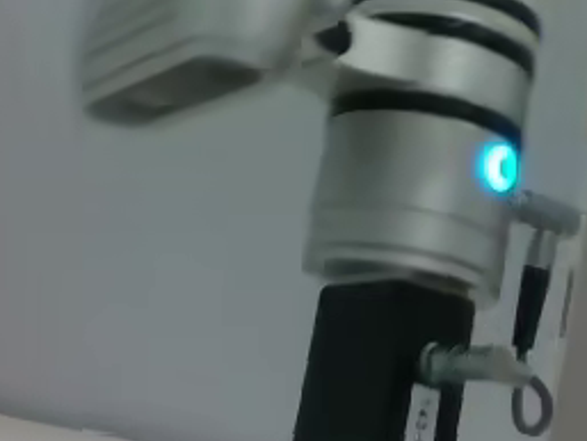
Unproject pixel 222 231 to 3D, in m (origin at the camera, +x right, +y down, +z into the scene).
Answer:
(-0.042, 0.007, 0.832)

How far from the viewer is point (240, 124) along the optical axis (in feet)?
2.672

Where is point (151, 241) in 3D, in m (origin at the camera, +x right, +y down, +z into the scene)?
(-0.085, 0.012, 0.841)

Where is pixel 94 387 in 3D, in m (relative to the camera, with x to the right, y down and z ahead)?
(-0.121, 0.101, 0.868)

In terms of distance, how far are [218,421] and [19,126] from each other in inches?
8.44

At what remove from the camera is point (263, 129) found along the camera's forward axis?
81.3 cm

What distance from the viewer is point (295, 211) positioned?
82.1 cm

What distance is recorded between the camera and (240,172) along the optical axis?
0.821 meters

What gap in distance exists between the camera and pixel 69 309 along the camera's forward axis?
86.0cm

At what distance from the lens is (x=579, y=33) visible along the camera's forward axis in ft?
2.529

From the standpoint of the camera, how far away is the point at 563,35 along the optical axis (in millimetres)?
773

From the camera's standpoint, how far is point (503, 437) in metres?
0.835

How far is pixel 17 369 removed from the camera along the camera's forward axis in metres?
0.874
